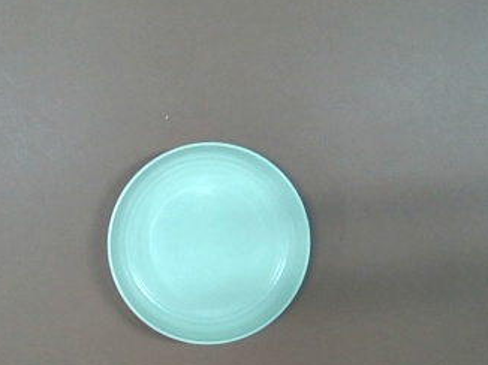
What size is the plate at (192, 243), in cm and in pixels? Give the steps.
True size ≈ 18.2 cm
Edge pixels: (107, 243), (310, 243)
Size in the image = 310 - 107 = 203 px
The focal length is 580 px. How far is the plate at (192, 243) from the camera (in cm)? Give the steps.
Depth = focal length × true size / size in the image = 580 × 18.2 / 203 = 52.0 cm
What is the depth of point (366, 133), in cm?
51.9
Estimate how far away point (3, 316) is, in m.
0.547
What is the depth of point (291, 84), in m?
0.513
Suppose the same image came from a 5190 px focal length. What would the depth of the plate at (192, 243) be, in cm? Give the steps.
Depth = focal length × true size / size in the image = 5190 × 18.2 / 203 = 465.3 cm
